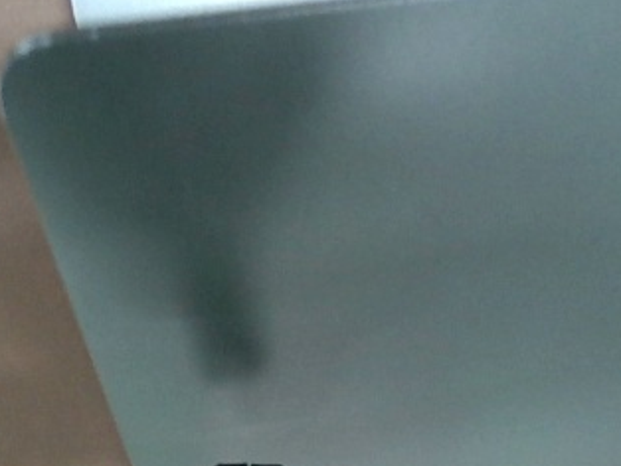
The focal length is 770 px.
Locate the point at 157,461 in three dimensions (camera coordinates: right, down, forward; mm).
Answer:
(-42, 62, 207)

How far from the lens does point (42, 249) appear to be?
0.21 meters

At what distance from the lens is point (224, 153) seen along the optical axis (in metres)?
0.16

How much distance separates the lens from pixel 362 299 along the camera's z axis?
0.19 meters

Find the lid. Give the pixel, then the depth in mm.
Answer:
[489, 271], 189 mm

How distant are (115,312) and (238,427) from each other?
0.165 ft

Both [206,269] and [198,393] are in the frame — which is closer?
[206,269]

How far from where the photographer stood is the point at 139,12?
186 millimetres

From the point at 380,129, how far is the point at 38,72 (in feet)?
0.23

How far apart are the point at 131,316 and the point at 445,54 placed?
92 millimetres

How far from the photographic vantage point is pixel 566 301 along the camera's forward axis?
0.656 feet

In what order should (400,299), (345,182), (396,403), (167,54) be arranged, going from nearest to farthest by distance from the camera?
1. (167,54)
2. (345,182)
3. (400,299)
4. (396,403)

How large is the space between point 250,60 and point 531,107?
62 mm

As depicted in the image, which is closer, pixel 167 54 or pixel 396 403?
pixel 167 54

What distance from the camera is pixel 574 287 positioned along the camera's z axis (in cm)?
19.8

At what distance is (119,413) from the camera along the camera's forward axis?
19.5 centimetres

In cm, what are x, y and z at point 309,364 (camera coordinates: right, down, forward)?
(0.0, 3.3, 19.5)

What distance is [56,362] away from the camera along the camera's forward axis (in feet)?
0.72
